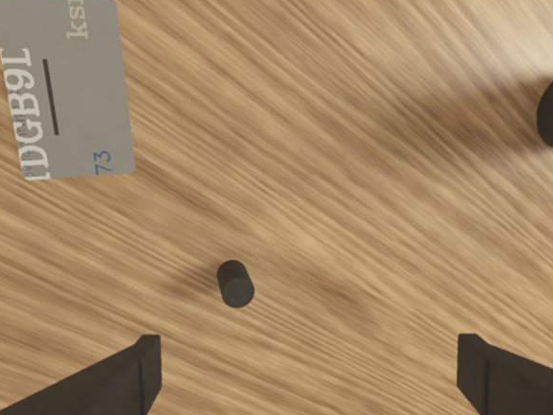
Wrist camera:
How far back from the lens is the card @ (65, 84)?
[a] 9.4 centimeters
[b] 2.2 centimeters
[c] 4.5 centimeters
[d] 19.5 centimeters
[d] 19.5 centimeters
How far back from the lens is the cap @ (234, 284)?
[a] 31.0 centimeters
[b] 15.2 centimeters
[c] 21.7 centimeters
[c] 21.7 centimeters
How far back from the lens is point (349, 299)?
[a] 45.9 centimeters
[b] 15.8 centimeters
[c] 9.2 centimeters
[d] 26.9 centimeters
[d] 26.9 centimeters
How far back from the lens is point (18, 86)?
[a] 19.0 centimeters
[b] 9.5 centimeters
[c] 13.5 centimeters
[a] 19.0 centimeters
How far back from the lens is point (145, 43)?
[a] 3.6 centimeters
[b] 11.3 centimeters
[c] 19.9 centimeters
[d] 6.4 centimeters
[c] 19.9 centimeters
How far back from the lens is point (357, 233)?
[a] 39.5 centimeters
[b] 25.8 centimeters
[b] 25.8 centimeters
